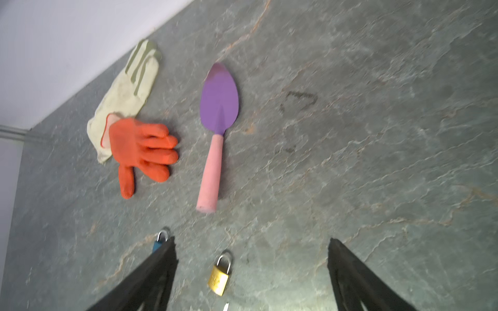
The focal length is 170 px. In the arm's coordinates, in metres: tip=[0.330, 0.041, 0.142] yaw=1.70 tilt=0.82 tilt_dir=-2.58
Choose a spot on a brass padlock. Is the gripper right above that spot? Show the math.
Brass padlock: pixel (218, 279)
Where the gripper would land: (294, 221)
Error right in the picture ≈ -0.098 m
Error up in the picture ≈ -0.068 m
Picture right, in the arm's axes = (cos(yaw), sin(yaw)) = (cos(1.70), sin(1.70)) = (-0.129, 0.992)
Picture up, in the arm's axes = (-sin(yaw), cos(yaw)) = (-0.992, -0.129)
Move = error right × picture right + error up × picture up = -0.098 × (-0.129, 0.992) + (-0.068) × (-0.992, -0.129) = (0.080, -0.088) m
Goal = tip + move = (0.330, 0.041) + (0.080, -0.088) = (0.410, -0.047) m
Distance to move = √(0.080² + (-0.088)²) = 0.119 m
Lined up (within 0.02 m)? 0.119 ≥ 0.02, so no
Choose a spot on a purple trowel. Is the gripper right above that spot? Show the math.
Purple trowel: pixel (220, 95)
Where the gripper would land: (294, 221)
Error right in the picture ≈ -0.100 m
Error up in the picture ≈ 0.171 m
Picture right, in the arm's axes = (cos(yaw), sin(yaw)) = (cos(1.70), sin(1.70)) = (-0.129, 0.992)
Picture up, in the arm's axes = (-sin(yaw), cos(yaw)) = (-0.992, -0.129)
Move = error right × picture right + error up × picture up = -0.100 × (-0.129, 0.992) + 0.171 × (-0.992, -0.129) = (-0.157, -0.121) m
Goal = tip + move = (0.330, 0.041) + (-0.157, -0.121) = (0.173, -0.080) m
Distance to move = √((-0.157)² + (-0.121)²) = 0.198 m
Lined up (within 0.02 m)? 0.198 ≥ 0.02, so no
